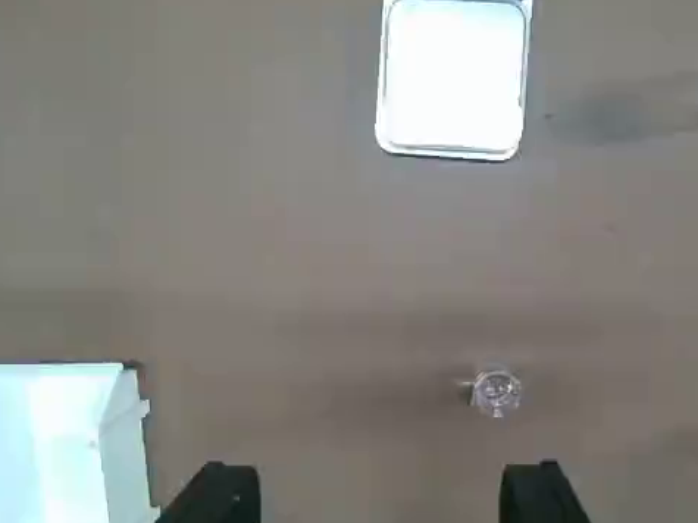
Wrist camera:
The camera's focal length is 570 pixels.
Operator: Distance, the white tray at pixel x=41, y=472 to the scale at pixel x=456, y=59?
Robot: 66.1 centimeters
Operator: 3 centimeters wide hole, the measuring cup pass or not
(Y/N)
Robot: N
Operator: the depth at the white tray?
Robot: 66.3 centimeters
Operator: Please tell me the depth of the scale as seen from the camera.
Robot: 55.9 centimeters
